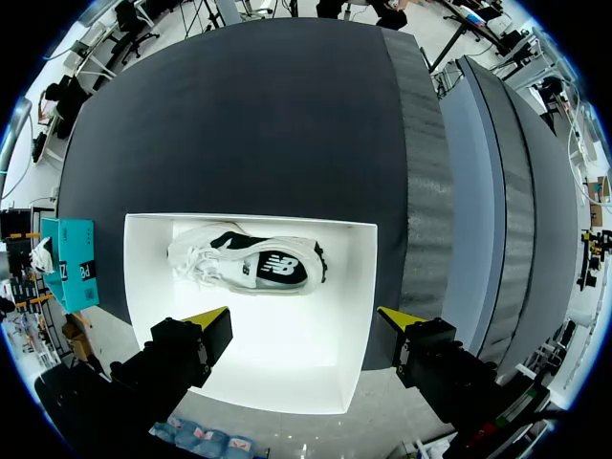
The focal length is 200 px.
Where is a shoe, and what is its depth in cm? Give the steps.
Pixel: (215, 253)
Opposite edges: (240, 293), (252, 236)
Size in pixels = √((252 - 240)² + (293 - 236)²) = 58 px
True size ≈ 8.9 cm
Depth = focal length · true size / size in pixels = 200 · 8.9 / 58 = 30.7 cm
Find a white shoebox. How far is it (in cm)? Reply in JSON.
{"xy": [292, 359], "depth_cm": 36.6}
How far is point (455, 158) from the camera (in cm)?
35.4
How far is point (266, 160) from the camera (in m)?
0.36
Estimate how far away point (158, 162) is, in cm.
37.1
